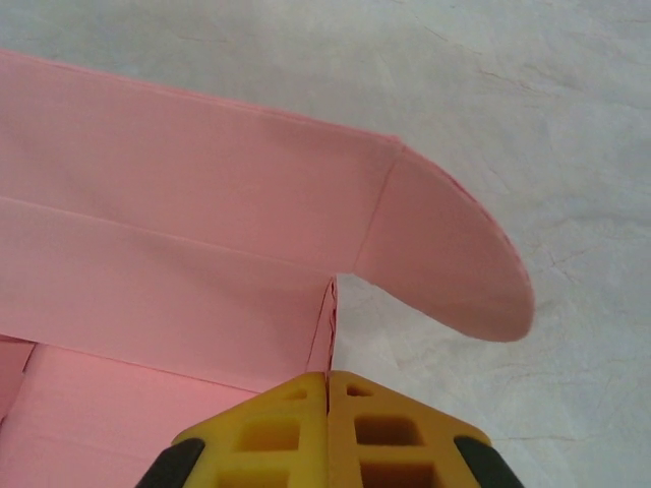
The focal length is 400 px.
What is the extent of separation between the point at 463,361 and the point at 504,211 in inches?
3.62

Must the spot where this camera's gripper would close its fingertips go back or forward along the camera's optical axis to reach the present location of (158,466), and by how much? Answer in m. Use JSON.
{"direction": "back", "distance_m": 0.036}

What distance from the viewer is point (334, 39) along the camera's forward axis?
27.3 cm

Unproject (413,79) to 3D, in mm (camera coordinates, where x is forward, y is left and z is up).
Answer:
(264, -62, 110)

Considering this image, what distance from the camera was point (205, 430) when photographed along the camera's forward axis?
6.6cm

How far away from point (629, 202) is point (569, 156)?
0.145ft

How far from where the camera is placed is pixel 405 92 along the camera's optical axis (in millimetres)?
261

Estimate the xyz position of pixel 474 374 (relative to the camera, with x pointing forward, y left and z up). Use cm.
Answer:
(21.1, -8.1, -6.9)

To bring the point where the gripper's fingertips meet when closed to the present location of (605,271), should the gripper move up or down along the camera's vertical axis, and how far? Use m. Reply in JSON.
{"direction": "up", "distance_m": 0.020}

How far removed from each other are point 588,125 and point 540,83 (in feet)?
0.14

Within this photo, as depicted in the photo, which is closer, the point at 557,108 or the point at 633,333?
the point at 633,333

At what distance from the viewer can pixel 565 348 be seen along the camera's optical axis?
0.705 ft

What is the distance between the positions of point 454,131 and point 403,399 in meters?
0.22

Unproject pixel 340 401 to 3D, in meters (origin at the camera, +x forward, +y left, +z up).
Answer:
(0.075, -0.004, -0.029)

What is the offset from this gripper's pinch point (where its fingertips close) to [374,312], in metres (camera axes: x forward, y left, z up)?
(0.127, -0.028, -0.002)

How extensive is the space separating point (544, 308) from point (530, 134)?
4.36 inches

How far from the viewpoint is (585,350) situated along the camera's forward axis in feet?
0.70

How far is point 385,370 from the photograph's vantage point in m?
0.21

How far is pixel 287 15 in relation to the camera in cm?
27.9

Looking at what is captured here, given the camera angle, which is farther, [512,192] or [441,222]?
[512,192]

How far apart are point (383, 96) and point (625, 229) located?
167 mm

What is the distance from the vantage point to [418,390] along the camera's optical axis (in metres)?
0.21

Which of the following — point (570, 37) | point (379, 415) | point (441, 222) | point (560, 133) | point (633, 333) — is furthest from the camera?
point (570, 37)

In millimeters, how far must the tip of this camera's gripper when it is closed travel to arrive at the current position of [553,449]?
173

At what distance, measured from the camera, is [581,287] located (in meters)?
0.23

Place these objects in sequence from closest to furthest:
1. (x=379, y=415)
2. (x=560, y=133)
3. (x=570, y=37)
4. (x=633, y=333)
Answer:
(x=379, y=415) → (x=633, y=333) → (x=560, y=133) → (x=570, y=37)

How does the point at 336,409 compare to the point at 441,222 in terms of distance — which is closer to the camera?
the point at 336,409
